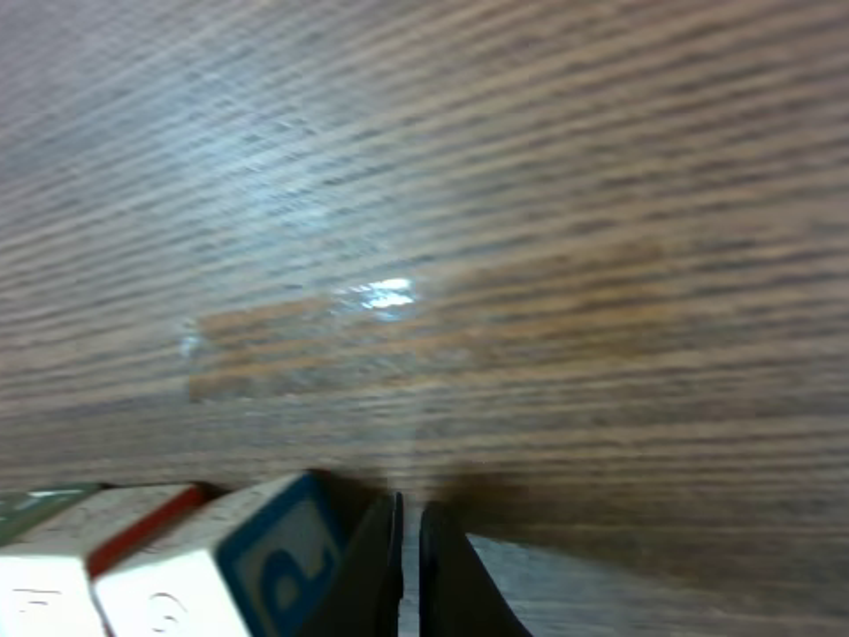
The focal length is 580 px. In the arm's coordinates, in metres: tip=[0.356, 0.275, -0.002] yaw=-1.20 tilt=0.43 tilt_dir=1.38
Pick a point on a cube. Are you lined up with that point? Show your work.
Cube: at (232, 577)
Spot straight below the gripper: (424, 505)
Gap right in the picture ≈ -0.022 m
Gap up in the picture ≈ -0.003 m
Picture right, in the arm's axes = (cos(yaw), sin(yaw)) = (cos(-1.20), sin(-1.20)) = (0.362, -0.932)
Picture up, in the arm's axes = (-sin(yaw), cos(yaw)) = (0.932, 0.362)
Move = gap right × picture right + gap up × picture up = -0.022 × (0.362, -0.932) + (-0.003) × (0.932, 0.362) = (-0.011, 0.019) m
New position = tip + move = (0.356, 0.275) + (-0.011, 0.019) = (0.345, 0.294) m
Distance to move = √((-0.011)² + 0.019²) = 0.022 m
Lined up (within 0.02 m)? 0.022 ≥ 0.02, so no
